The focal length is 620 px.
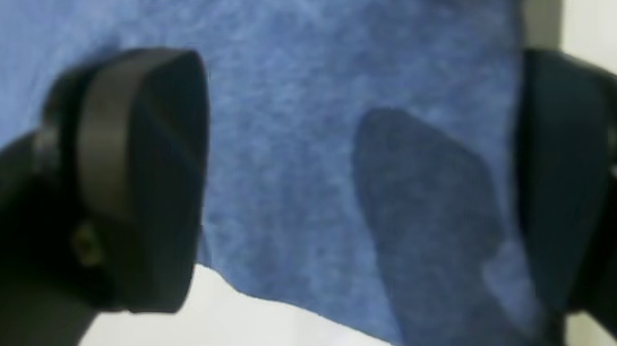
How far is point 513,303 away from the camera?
4.27 inches

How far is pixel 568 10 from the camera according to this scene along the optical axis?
0.345 ft

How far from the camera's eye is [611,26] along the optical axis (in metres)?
0.109

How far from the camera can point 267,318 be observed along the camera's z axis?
0.671 feet

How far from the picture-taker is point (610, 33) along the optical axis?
0.358ft

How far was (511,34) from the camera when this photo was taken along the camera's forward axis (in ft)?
0.334
